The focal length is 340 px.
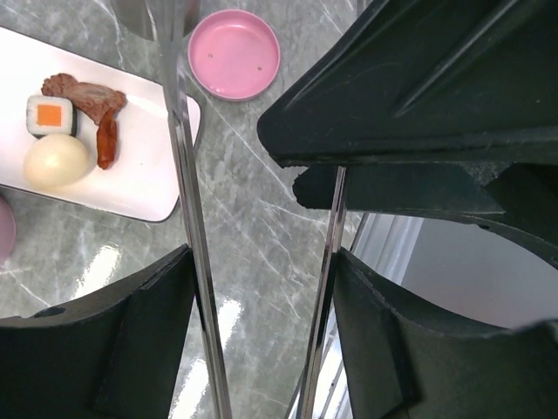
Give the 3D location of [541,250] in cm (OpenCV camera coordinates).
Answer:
(10.4, 1.5, 13.3)

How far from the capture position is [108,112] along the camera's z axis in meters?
0.367

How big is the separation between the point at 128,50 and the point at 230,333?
36.2cm

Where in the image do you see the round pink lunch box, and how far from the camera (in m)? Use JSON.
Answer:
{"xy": [234, 54], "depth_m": 0.437}

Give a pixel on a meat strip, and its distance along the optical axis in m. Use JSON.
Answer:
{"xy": [107, 140], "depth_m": 0.364}

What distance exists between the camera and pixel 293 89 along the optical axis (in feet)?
0.295

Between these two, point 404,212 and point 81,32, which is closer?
point 404,212

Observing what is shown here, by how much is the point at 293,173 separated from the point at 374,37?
37.5 centimetres

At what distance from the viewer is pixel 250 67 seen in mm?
440

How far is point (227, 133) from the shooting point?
1.426 ft

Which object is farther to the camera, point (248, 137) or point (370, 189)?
point (248, 137)

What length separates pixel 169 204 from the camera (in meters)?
0.378

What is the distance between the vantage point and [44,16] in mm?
380

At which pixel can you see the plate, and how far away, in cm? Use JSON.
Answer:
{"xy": [149, 187], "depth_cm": 38.5}

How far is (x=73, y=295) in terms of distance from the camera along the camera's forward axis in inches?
14.36

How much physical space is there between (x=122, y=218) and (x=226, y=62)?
232 millimetres

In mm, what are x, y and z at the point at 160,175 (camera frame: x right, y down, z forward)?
(-134, -41, 390)

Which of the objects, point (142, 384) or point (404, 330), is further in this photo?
point (142, 384)

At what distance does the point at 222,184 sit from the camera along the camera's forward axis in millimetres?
427

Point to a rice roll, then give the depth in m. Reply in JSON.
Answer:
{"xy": [49, 116], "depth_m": 0.344}

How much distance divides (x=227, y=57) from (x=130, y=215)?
9.19 inches

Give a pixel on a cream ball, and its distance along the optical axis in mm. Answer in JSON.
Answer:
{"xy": [57, 159], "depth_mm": 327}
